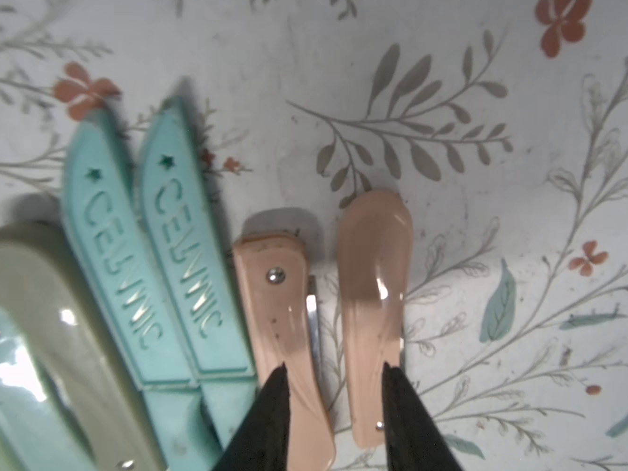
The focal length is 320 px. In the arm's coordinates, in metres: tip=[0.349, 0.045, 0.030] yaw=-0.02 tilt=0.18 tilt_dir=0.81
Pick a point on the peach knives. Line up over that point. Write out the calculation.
Peach knives: at (275, 310)
Going straight down, the gripper lands at: (335, 333)
Error right in the image ≈ -0.019 m
Error up in the image ≈ 0.018 m
Image right, in the arm's axes = (cos(yaw), sin(yaw)) = (cos(-0.02), sin(-0.02)) = (1.000, -0.020)
Image up, in the arm's axes = (-sin(yaw), cos(yaw)) = (0.020, 1.000)
Move = error right · image right + error up · image up = -0.019 · (1.000, -0.020) + 0.018 · (0.020, 1.000) = (-0.019, 0.018) m
New position = tip + move = (0.349, 0.045) + (-0.019, 0.018) = (0.330, 0.063) m
Distance to move = √((-0.019)² + 0.018²) = 0.026 m
Already lined up (within 0.02 m)? 0.026 ≥ 0.02, so no
